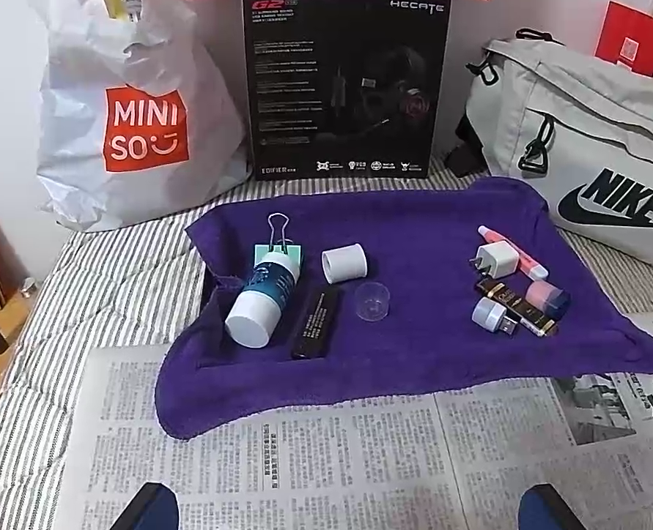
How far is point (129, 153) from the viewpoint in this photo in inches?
16.03

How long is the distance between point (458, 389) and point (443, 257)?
0.487ft

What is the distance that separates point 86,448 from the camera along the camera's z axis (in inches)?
10.62

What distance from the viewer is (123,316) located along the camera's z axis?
378 millimetres

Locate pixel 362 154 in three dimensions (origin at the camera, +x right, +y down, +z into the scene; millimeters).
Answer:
(41, -133, 525)

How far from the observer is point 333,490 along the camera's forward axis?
0.822ft

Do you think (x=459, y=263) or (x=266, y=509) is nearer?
(x=266, y=509)

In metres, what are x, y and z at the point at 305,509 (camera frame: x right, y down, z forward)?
(-0.014, 0.145, 0.239)

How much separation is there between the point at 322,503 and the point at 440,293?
0.207 meters

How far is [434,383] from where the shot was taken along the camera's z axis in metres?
0.300

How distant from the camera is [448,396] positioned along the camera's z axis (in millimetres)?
303

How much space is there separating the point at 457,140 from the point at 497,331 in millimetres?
360

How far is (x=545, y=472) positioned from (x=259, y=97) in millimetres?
448

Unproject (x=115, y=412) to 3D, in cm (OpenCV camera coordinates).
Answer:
(-15.8, 10.1, 29.3)

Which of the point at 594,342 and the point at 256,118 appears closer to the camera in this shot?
the point at 594,342

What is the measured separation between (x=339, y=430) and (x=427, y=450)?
0.061m

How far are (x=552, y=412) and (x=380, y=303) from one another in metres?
0.162

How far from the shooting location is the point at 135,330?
1.190 ft

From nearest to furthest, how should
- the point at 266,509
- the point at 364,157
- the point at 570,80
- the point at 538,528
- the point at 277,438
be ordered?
the point at 538,528, the point at 266,509, the point at 277,438, the point at 570,80, the point at 364,157

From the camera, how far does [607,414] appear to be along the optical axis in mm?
283

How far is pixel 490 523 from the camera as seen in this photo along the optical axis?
0.738ft

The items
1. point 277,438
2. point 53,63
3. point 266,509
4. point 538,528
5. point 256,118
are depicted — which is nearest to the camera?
point 538,528
